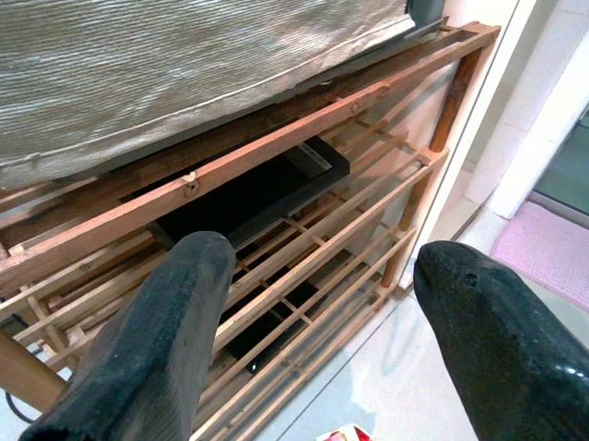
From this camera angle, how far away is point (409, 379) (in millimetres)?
793

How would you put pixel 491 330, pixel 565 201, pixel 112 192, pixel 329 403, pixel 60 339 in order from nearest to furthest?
pixel 491 330
pixel 112 192
pixel 60 339
pixel 329 403
pixel 565 201

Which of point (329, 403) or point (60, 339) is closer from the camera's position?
point (60, 339)

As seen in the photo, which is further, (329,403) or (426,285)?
(329,403)

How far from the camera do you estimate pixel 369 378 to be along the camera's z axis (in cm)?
79.4

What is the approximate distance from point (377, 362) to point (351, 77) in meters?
0.672

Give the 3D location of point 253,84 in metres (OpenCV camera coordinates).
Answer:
(-0.026, -0.086, 0.235)

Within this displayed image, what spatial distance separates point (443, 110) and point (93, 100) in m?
0.512

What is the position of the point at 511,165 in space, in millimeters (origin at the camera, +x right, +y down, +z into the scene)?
(606, -152, 1022)

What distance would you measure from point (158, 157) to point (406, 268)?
681 mm

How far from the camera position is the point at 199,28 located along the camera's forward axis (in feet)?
0.626

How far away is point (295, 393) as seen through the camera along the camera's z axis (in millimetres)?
770

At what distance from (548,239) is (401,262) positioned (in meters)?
0.565

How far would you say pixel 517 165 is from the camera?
39.91 inches

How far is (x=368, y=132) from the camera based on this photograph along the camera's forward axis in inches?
23.87

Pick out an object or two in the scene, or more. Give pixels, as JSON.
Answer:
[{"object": "black box", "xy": [254, 194]}]

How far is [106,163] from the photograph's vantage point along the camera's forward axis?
199mm

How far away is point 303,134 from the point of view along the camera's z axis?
0.924 ft
